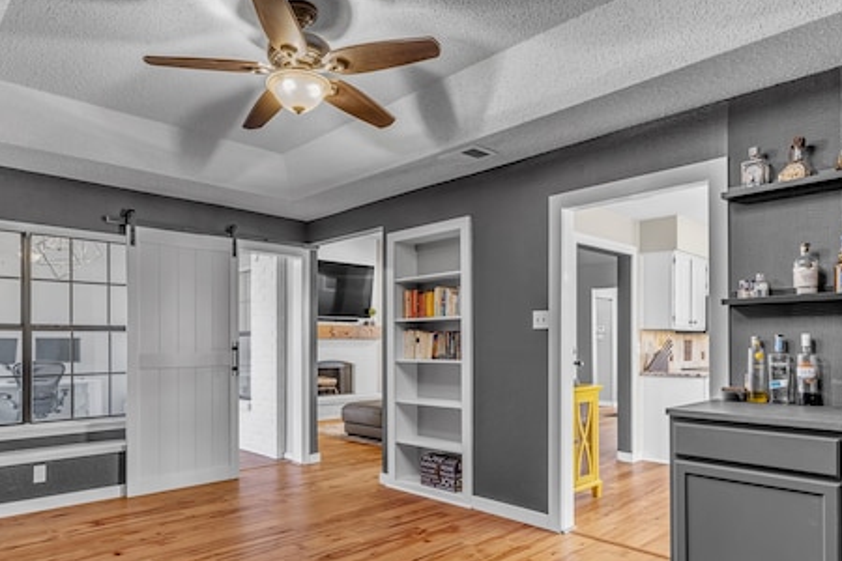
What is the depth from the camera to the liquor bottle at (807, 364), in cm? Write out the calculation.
Opposite edges: (809, 333), (809, 405)
True span parallel to the image plane ≈ 32.9 cm
Apparent span = 405 - 333 = 72 px
Focal length ≈ 590 px
Depth = focal length * true span / apparent span = 590 * 32.9 / 72 = 269.6 cm
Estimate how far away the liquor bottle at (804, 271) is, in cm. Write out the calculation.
Opposite edges: (805, 242), (805, 294)
True span parallel to the image plane ≈ 23.7 cm
Apparent span = 294 - 242 = 52 px
Depth = focal length * true span / apparent span = 590 * 23.7 / 52 = 268.9 cm
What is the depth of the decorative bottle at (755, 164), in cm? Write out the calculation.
Opposite edges: (755, 146), (755, 186)
True span parallel to the image plane ≈ 19.6 cm
Apparent span = 186 - 146 = 40 px
Depth = focal length * true span / apparent span = 590 * 19.6 / 40 = 289.1 cm
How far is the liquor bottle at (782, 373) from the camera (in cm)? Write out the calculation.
Opposite edges: (779, 334), (781, 403)
True span parallel to the image plane ≈ 32.8 cm
Apparent span = sqrt((781 - 779)^2 + (403 - 334)^2) = 69 px
Depth = focal length * true span / apparent span = 590 * 32.8 / 69 = 280.5 cm
